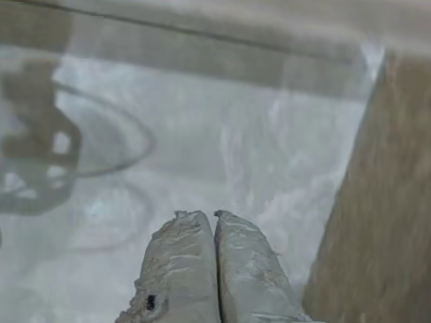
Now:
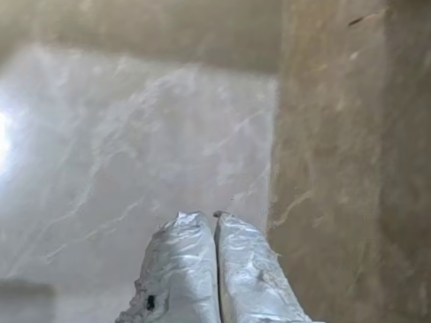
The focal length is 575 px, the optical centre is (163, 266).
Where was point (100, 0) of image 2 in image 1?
out of view
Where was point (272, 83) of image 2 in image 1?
out of view
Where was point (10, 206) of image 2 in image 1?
out of view
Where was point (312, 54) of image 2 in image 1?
out of view
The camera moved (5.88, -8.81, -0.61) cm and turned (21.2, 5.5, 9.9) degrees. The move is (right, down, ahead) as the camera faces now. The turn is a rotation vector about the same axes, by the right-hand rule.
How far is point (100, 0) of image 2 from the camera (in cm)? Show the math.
In image 1: out of view, so can't triangulate
Estimated depth: about 68.0 cm
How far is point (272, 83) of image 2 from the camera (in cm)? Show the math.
In image 1: out of view, so can't triangulate
Estimated depth: about 75.9 cm
